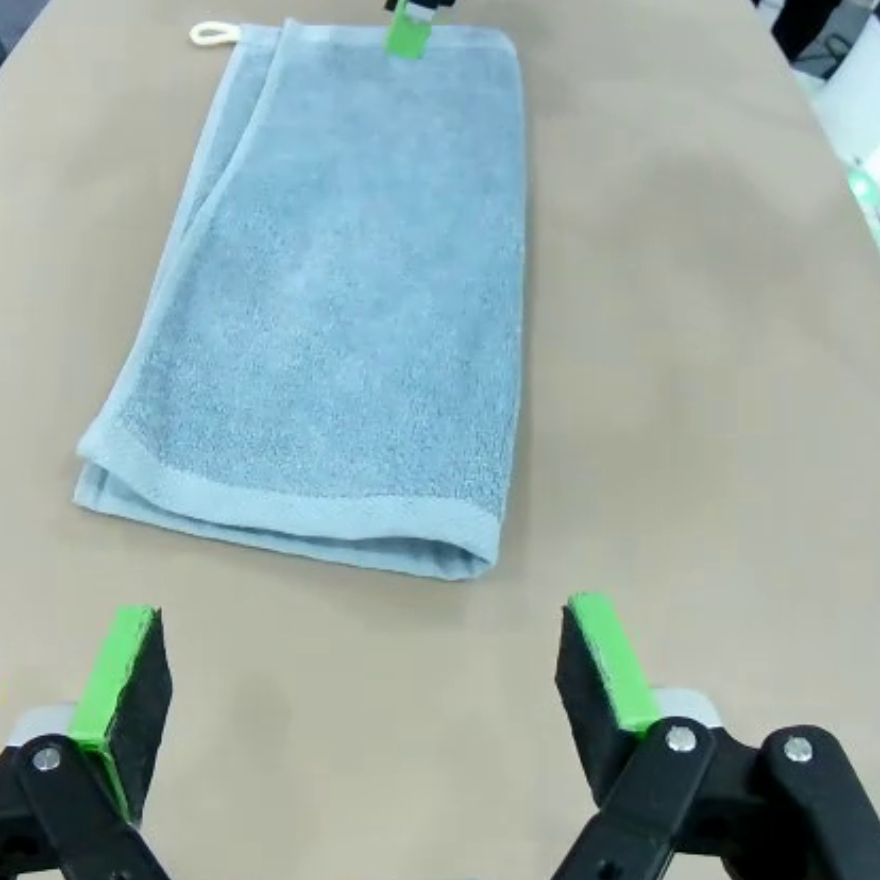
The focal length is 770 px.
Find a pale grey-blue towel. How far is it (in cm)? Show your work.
Position in the image: (324, 296)
Endpoints: (164, 255), (523, 314)
Span in pixels = √((523 − 164)² + (314 − 255)²) = 364 px
Actual span ≈ 17.4 cm
Distance = focal length × actual span / span in pixels = 770 × 17.4 / 364 = 36.8 cm
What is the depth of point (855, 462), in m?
0.34
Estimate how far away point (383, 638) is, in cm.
27.5
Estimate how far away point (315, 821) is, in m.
0.24
